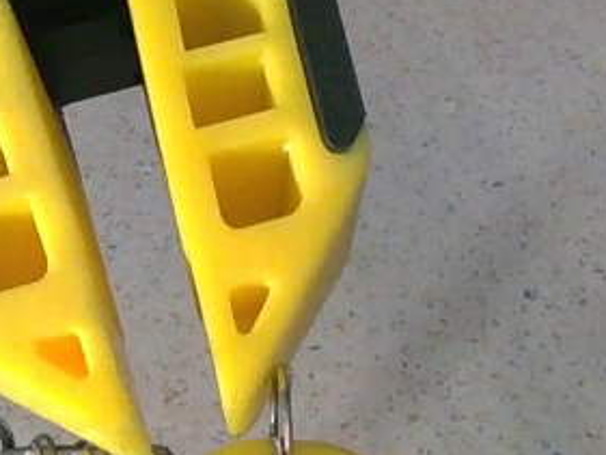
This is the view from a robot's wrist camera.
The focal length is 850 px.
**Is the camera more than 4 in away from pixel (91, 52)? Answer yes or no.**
yes

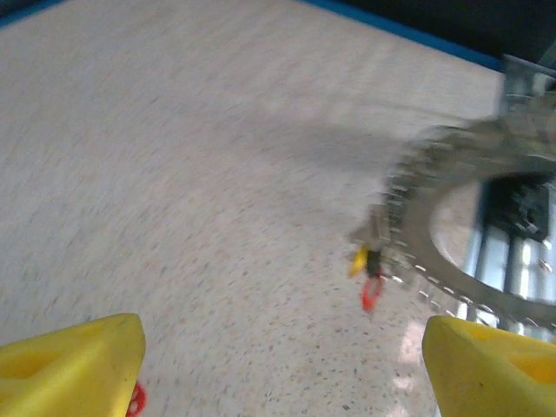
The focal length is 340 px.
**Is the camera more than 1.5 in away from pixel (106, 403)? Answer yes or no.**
yes

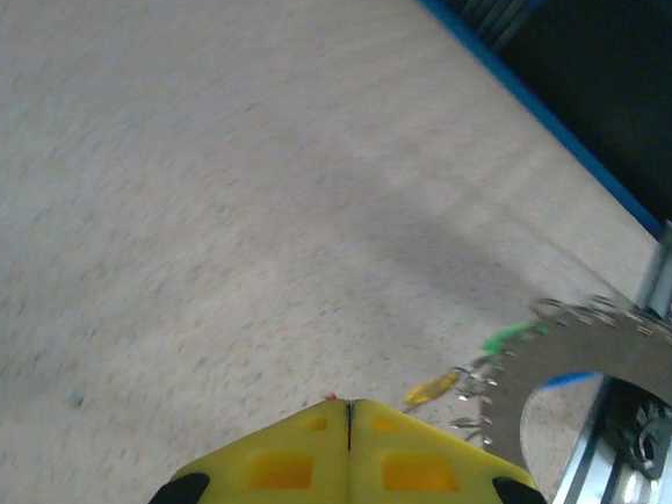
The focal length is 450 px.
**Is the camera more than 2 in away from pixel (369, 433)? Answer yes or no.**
yes

